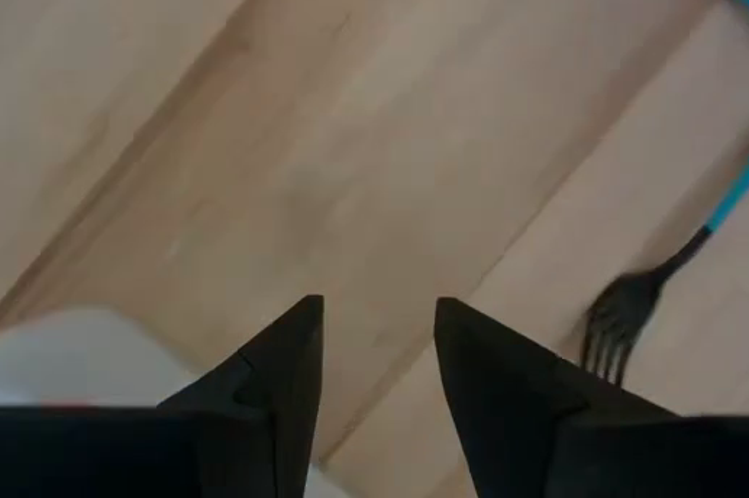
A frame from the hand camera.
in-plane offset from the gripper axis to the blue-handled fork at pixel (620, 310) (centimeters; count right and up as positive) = (11, -4)
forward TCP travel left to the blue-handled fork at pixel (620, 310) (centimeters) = 8
